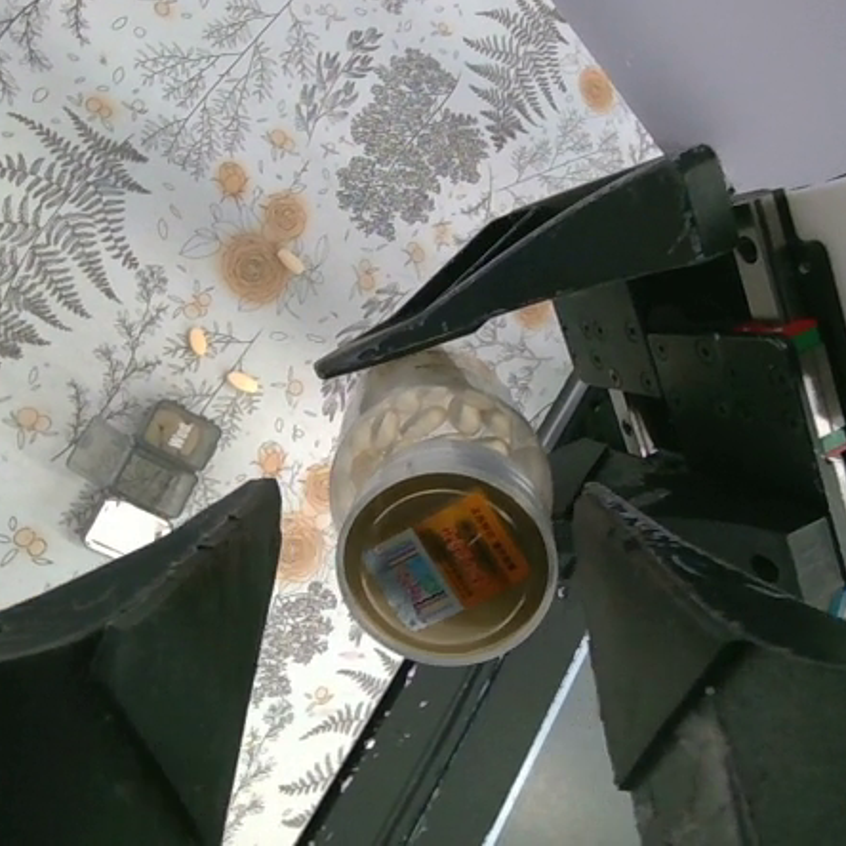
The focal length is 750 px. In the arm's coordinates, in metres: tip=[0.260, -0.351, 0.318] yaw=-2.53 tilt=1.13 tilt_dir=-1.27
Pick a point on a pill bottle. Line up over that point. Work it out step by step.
Pill bottle: pixel (439, 469)
Where the gripper would land: (421, 491)
Gap right in the image ≈ -0.009 m (measured parallel to the ground, though from here the point appears right of the landing spot)
Gap up in the image ≈ 0.004 m
Image right, in the arm's axes = (cos(yaw), sin(yaw)) = (cos(-2.53), sin(-2.53)) = (-0.819, -0.574)
Image up, in the arm's axes = (-sin(yaw), cos(yaw)) = (0.574, -0.819)
Move = gap right * image right + gap up * image up = -0.009 * (-0.819, -0.574) + 0.004 * (0.574, -0.819) = (0.010, 0.002) m
New position = tip + move = (0.260, -0.351) + (0.010, 0.002) = (0.270, -0.349) m
Distance to move = sqrt(0.010^2 + 0.002^2) = 0.010 m
Lined up already (within 0.02 m)? 0.010 < 0.02, so yes
